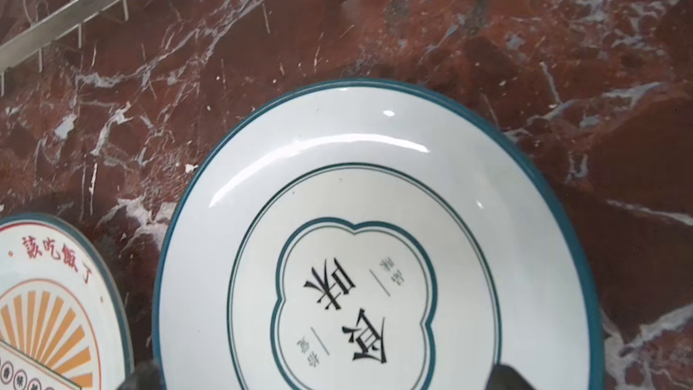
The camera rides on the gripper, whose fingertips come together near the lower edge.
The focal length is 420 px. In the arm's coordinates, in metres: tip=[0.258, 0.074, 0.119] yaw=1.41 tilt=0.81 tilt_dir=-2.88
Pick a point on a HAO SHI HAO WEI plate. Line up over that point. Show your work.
HAO SHI HAO WEI plate: pixel (373, 260)
Where the gripper would land: (407, 321)
Error right in the image ≈ -0.015 m
Error up in the image ≈ 0.025 m
Image right, in the arm's axes = (cos(yaw), sin(yaw)) = (cos(1.41), sin(1.41)) = (0.160, 0.987)
Image up, in the arm's axes = (-sin(yaw), cos(yaw)) = (-0.987, 0.160)
Move = error right * image right + error up * image up = -0.015 * (0.160, 0.987) + 0.025 * (-0.987, 0.160) = (-0.027, -0.011) m
New position = tip + move = (0.258, 0.074) + (-0.027, -0.011) = (0.231, 0.063) m
Length of the move = sqrt((-0.027)^2 + (-0.011)^2) = 0.029 m
Lined up to begin with (within 0.02 m)? 0.029 >= 0.02, so no
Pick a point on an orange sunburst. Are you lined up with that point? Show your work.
Orange sunburst: pixel (33, 328)
Where the gripper would land: (407, 321)
Error right in the image ≈ -0.242 m
Error up in the image ≈ -0.015 m
Image right, in the arm's axes = (cos(yaw), sin(yaw)) = (cos(1.41), sin(1.41)) = (0.160, 0.987)
Image up, in the arm's axes = (-sin(yaw), cos(yaw)) = (-0.987, 0.160)
Move = error right * image right + error up * image up = -0.242 * (0.160, 0.987) + (-0.015) * (-0.987, 0.160) = (-0.024, -0.241) m
New position = tip + move = (0.258, 0.074) + (-0.024, -0.241) = (0.234, -0.167) m
Length of the move = sqrt((-0.024)^2 + (-0.241)^2) = 0.242 m
Lined up (within 0.02 m)? 0.242 >= 0.02, so no
